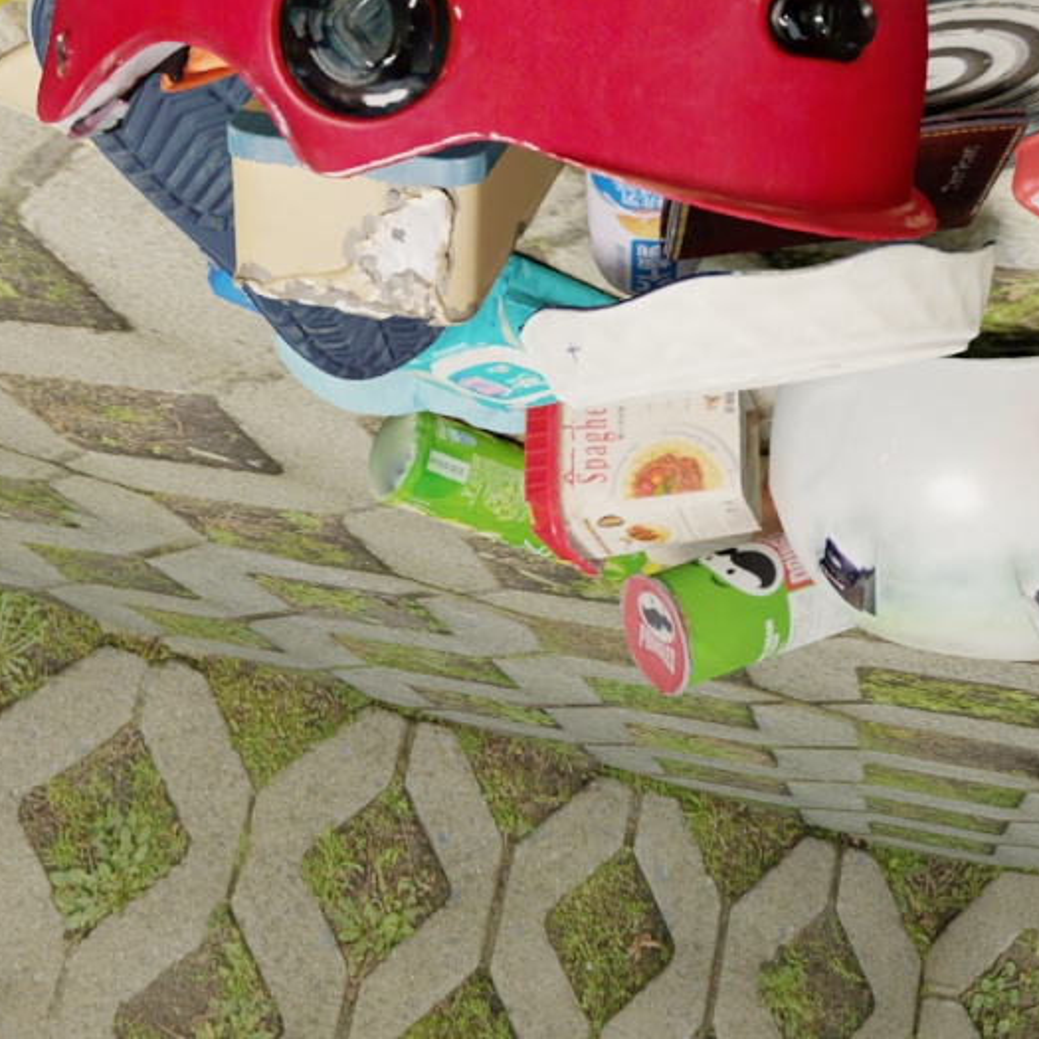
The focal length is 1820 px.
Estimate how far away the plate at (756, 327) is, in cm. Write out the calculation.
Edges: (524, 357), (991, 282)
Real size across the line of sight ≈ 20.4 cm
Apparent size = √((991 − 524)² + (357 − 282)²) = 473 px
Depth = focal length × real size ÷ apparent size = 1820 × 20.4 ÷ 473 = 78.5 cm
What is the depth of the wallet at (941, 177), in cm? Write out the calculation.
Edges: (665, 207), (1005, 165)
Real size across the line of sight ≈ 12.4 cm
Apparent size = √((1005 − 665)² + (207 − 165)²) = 343 px
Depth = focal length × real size ÷ apparent size = 1820 × 12.4 ÷ 343 = 65.8 cm
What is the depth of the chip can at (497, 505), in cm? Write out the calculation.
Edges: (367, 461), (645, 557)
Real size across the line of sight ≈ 20.6 cm
Apparent size = √((645 − 367)² + (557 − 461)²) = 294 px
Depth = focal length × real size ÷ apparent size = 1820 × 20.6 ÷ 294 = 127.5 cm
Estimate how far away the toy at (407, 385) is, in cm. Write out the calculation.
Edges: (285, 365), (524, 424)
Real size across the line of sight ≈ 14.9 cm
Apparent size = √((524 − 285)² + (424 − 365)²) = 246 px
Depth = focal length × real size ÷ apparent size = 1820 × 14.9 ÷ 246 = 110.2 cm
